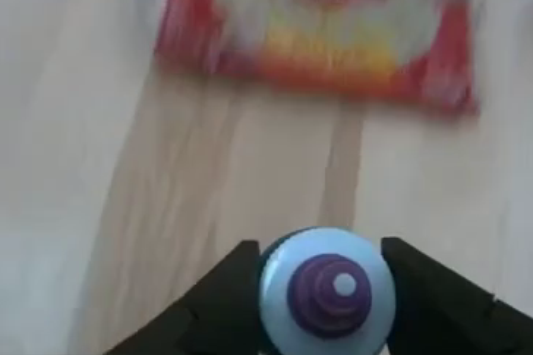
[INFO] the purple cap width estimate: 1.5 cm
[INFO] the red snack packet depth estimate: 23.6 cm
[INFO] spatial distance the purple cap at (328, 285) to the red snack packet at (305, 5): 18.6 cm
